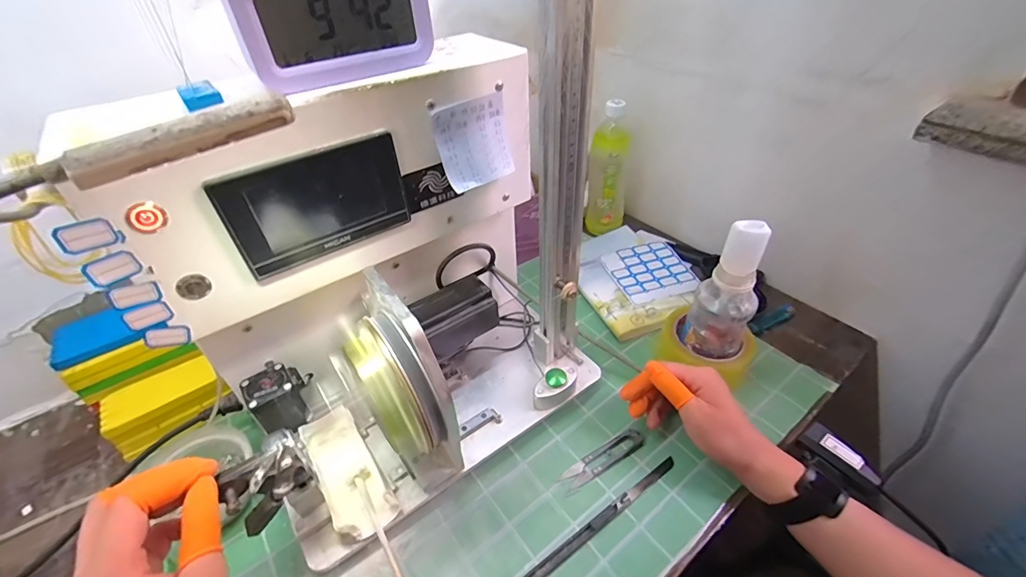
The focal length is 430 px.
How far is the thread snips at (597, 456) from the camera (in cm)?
45.4
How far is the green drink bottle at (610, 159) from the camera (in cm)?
69.6
